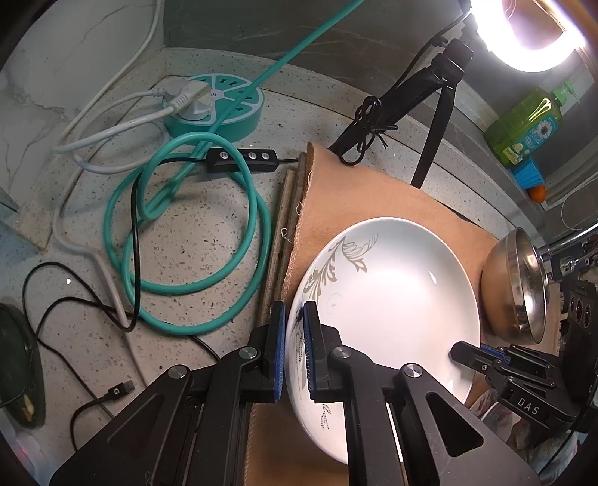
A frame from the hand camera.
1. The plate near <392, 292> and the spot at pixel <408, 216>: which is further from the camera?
The spot at pixel <408, 216>
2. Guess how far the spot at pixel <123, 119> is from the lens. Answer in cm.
Roughly 19.1 cm
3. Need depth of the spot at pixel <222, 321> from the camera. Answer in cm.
Roughly 15.3 cm
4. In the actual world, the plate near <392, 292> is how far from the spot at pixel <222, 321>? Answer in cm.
Roughly 12.9 cm
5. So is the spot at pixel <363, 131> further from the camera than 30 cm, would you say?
No
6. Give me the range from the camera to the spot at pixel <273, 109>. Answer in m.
Roughly 0.259 m
